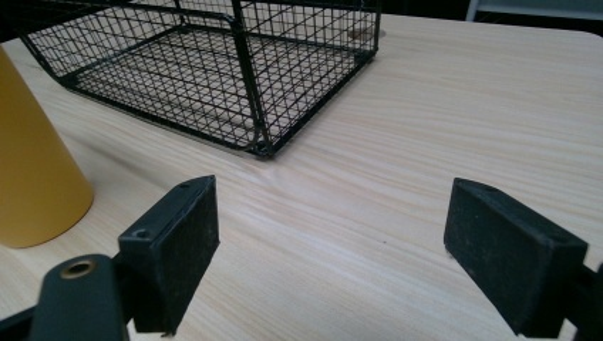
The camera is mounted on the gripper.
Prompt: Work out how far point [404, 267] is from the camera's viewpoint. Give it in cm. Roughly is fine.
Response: 17 centimeters

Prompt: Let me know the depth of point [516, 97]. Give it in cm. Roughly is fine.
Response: 28 centimeters

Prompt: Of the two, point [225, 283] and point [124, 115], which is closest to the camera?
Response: point [225, 283]

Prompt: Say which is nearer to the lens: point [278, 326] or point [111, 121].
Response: point [278, 326]

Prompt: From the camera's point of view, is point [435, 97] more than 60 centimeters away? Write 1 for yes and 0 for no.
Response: 0

